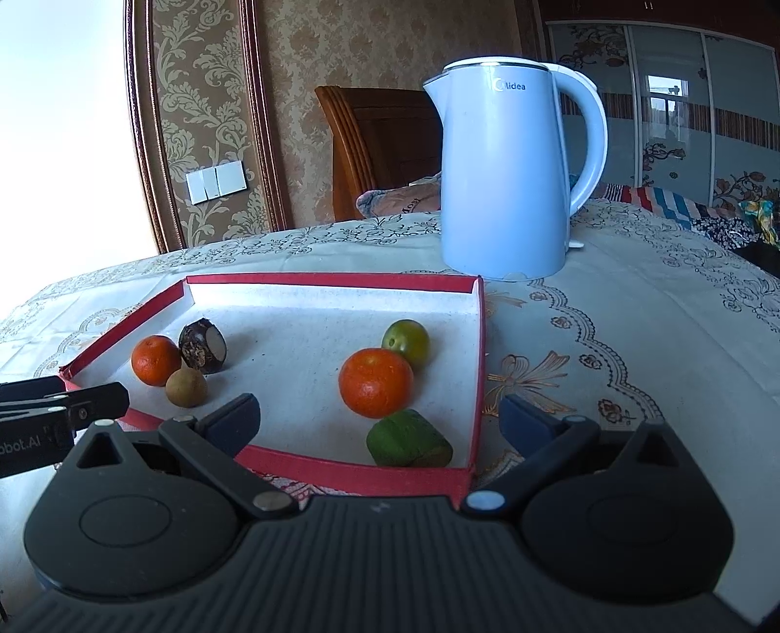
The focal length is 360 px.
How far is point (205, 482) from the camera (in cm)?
6.2
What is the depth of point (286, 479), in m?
0.174
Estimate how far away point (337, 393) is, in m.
0.232
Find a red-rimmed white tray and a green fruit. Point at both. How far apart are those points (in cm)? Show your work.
Red-rimmed white tray: pixel (291, 328), depth ≈ 31.2 cm
Green fruit: pixel (404, 337), depth ≈ 23.0 cm
Offset in the image plane ≈ 9.3 cm
Depth offset = 31.2 − 23.0 = 8.2 cm
Distance = √(offset in the image plane² + depth offset²) = √(9.3² + 8.2²) = 12.4 cm
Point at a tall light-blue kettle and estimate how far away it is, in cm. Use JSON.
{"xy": [507, 198], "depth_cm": 33.6}
